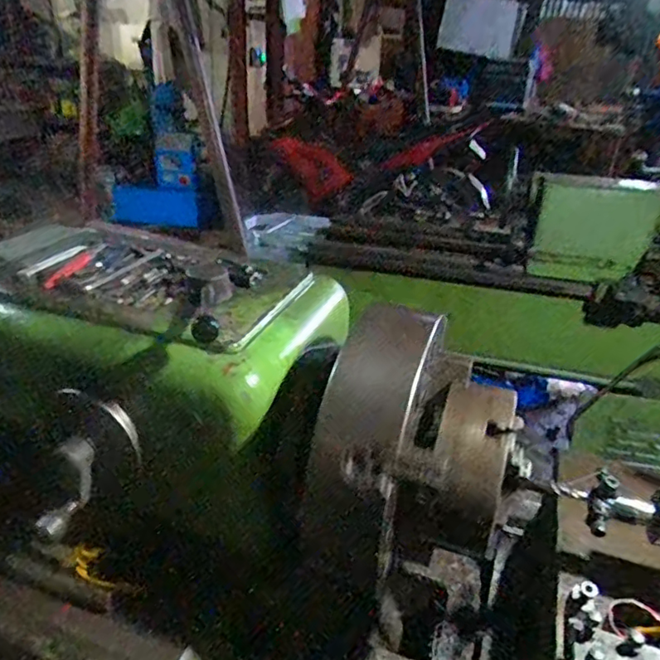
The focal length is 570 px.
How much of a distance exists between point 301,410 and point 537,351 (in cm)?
133.6

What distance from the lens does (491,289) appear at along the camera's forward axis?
183.5 centimetres

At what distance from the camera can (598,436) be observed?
1.811 m

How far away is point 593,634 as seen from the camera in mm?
544

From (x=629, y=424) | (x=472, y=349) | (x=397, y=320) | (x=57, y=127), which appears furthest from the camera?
(x=57, y=127)

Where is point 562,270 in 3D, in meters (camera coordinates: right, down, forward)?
(0.659, -0.168, 1.608)

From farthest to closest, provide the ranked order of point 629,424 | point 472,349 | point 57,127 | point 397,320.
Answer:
1. point 57,127
2. point 472,349
3. point 629,424
4. point 397,320

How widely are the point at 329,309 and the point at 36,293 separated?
1.456ft

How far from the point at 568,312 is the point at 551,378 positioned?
39.8 centimetres

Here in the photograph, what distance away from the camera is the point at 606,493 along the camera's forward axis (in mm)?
736

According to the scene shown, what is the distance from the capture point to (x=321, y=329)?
0.895m

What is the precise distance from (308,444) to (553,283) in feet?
3.551

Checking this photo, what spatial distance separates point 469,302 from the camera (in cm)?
197.2

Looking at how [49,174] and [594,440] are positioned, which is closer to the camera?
[594,440]

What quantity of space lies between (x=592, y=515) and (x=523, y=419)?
1442mm

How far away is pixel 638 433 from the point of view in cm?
174.2

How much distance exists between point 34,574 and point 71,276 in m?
0.450

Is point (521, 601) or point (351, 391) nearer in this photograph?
point (351, 391)

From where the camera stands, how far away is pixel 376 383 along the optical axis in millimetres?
813

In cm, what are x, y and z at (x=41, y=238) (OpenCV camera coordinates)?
(-57.9, -18.4, 114.0)

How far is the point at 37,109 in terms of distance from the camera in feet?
7.644

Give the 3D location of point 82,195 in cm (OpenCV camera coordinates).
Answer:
(-107.6, -58.6, 246.9)

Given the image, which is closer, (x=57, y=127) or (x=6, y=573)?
(x=6, y=573)
